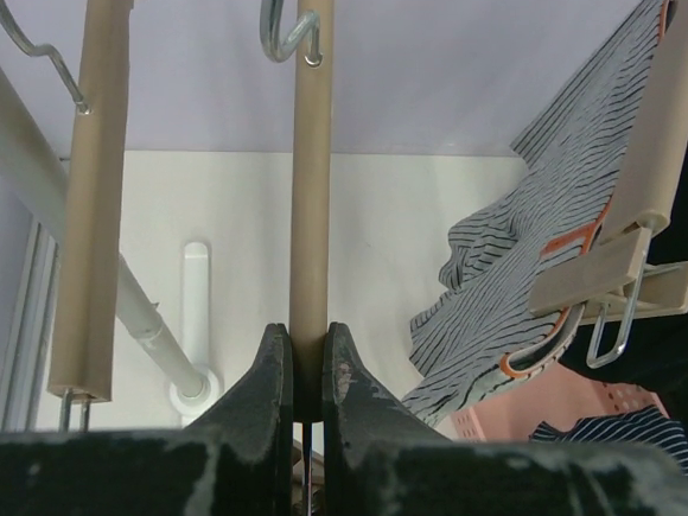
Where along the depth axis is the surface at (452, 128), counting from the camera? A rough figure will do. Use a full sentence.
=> Relative to the camera, the surface at (452, 128) sits at a depth of 28 inches.
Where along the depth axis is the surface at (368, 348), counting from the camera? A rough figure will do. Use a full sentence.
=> Relative to the camera, the surface at (368, 348) sits at a depth of 25 inches.
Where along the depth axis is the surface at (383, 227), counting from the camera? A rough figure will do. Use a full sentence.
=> Relative to the camera, the surface at (383, 227) sits at a depth of 28 inches.
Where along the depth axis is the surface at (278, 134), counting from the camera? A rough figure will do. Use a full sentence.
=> Relative to the camera, the surface at (278, 134) sits at a depth of 28 inches.
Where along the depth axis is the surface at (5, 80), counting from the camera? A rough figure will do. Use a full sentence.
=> Relative to the camera, the surface at (5, 80) sits at a depth of 6 inches.
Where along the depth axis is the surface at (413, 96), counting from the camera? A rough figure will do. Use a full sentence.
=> Relative to the camera, the surface at (413, 96) sits at a depth of 26 inches.
